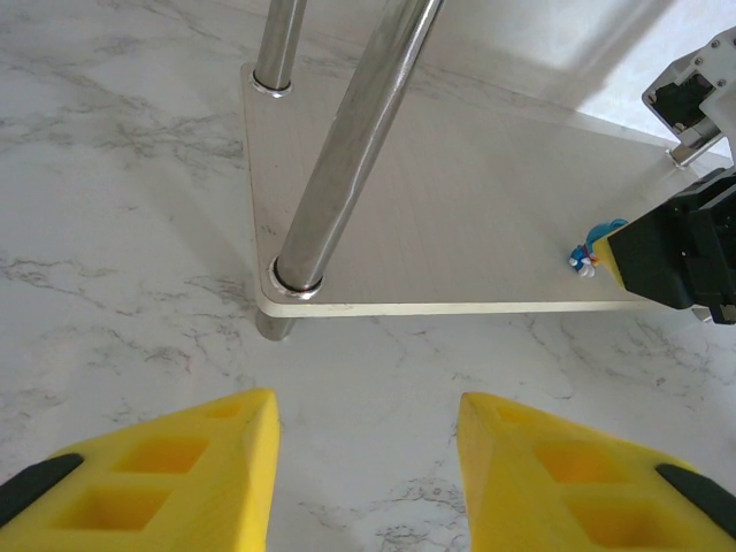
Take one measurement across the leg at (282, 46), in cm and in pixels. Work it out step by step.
Real span ≈ 2.2 cm
Endpoints: (261, 43), (295, 49)
Apparent span = √((295 - 261)² + (49 - 43)²) = 35 px
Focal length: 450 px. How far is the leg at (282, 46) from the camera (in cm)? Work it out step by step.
Distance from the camera = focal length × real span / apparent span = 450 × 2.2 / 35 = 28.3 cm
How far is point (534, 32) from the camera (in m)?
0.52
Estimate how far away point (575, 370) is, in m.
0.37
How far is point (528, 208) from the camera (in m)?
0.35
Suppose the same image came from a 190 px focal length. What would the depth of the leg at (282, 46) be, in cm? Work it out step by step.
Distance from the camera = focal length × real span / apparent span = 190 × 2.2 / 35 = 11.9 cm
